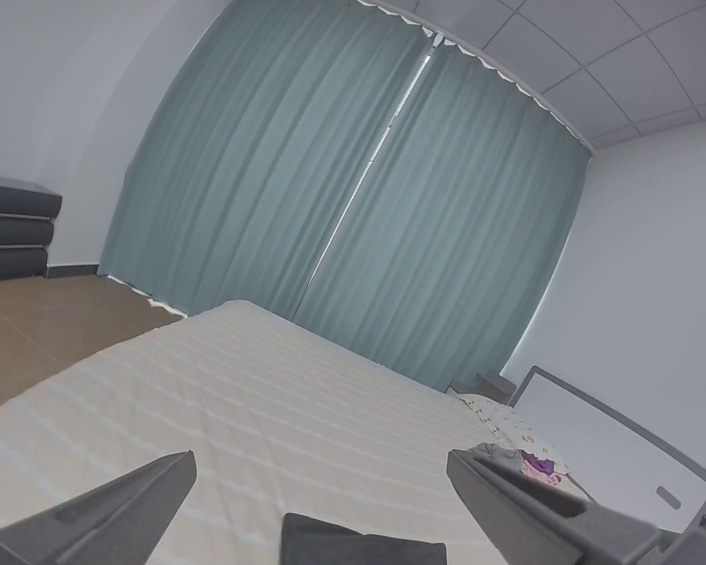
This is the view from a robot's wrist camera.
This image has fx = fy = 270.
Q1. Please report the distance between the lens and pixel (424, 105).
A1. 1.79 metres

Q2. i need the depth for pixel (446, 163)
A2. 1.84 metres

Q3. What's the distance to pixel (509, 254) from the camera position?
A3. 1.94 metres

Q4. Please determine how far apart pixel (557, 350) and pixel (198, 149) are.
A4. 2.82 metres

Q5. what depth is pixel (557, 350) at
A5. 1.62 metres

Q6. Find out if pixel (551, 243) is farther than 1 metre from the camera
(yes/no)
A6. Yes

